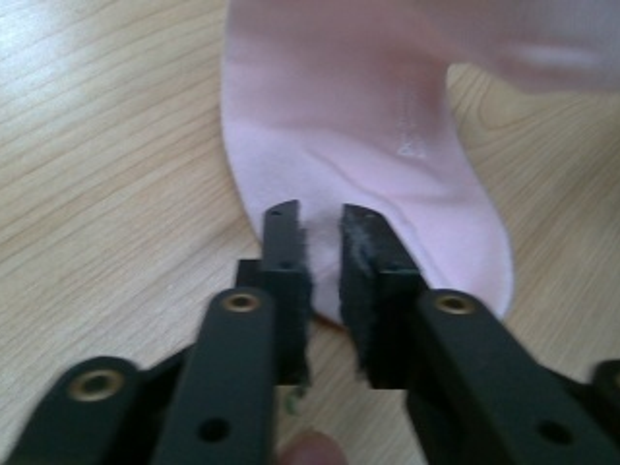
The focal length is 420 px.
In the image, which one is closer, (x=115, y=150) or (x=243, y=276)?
(x=243, y=276)

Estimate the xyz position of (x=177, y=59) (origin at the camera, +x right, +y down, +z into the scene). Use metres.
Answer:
(-0.046, -0.061, 0.143)

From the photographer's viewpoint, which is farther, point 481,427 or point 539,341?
point 539,341

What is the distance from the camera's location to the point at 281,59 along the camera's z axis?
116mm

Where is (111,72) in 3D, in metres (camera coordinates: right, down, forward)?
(-0.066, -0.053, 0.134)

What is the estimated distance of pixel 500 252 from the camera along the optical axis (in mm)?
118

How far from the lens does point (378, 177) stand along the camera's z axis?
0.386ft

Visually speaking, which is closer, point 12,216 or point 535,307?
point 12,216

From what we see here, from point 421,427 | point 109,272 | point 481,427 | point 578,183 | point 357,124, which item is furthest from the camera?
point 578,183

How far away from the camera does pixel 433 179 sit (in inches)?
4.75

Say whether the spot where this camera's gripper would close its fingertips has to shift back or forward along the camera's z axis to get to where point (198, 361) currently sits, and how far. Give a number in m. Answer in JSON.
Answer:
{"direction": "back", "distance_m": 0.054}

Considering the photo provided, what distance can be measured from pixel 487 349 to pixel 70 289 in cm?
9.2

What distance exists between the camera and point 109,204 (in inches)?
4.42

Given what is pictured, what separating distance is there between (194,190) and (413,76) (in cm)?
7.4

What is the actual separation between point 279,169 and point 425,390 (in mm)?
65

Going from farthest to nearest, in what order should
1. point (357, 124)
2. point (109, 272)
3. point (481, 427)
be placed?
point (357, 124), point (109, 272), point (481, 427)

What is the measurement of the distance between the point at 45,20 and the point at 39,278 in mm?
98

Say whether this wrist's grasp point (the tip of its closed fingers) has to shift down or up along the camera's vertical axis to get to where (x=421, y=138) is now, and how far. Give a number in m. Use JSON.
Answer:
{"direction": "up", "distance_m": 0.030}

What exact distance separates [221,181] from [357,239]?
53mm

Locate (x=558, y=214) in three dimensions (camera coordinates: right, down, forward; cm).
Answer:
(8.2, -0.6, 14.5)

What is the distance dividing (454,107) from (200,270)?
111 millimetres

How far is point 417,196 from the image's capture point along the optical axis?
117mm

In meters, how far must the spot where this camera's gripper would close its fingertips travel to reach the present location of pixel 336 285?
0.018

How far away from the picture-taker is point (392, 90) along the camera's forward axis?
13.1 cm

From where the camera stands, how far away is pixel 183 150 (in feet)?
0.413

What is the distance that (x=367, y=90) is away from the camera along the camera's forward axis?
13.2 cm

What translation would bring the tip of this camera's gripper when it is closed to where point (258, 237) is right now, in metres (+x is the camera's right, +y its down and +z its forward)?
(-0.016, -0.001, 0.003)
